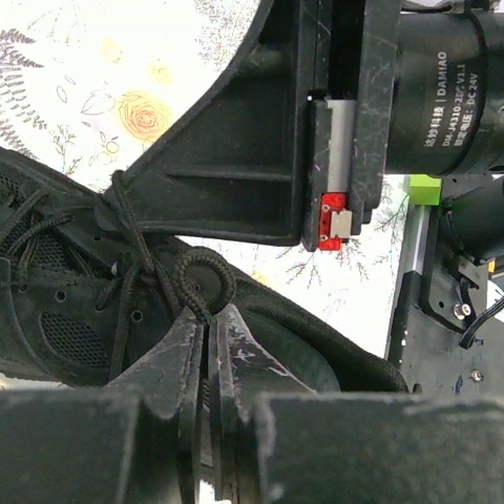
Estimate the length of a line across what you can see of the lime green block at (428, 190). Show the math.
Actual size: about 2.9 cm
Endpoints: (407, 190), (441, 190)
Apparent size = 441 - 407 = 34 px
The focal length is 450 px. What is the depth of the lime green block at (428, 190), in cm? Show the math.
Distance from the camera = focal length * actual size / apparent size = 450 * 2.9 / 34 = 38.4 cm
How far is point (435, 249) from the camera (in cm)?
39.1
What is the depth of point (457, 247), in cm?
40.1
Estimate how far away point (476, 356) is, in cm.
38.0
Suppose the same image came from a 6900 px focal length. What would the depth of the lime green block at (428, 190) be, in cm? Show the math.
Distance from the camera = focal length * actual size / apparent size = 6900 * 2.9 / 34 = 588.5 cm
